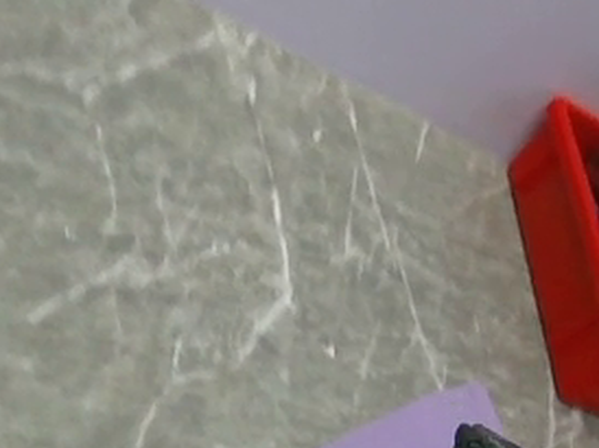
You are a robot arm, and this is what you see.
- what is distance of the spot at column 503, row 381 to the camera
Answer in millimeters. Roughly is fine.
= 628
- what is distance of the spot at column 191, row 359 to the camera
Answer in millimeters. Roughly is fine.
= 471
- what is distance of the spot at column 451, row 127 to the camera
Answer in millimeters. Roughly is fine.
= 801
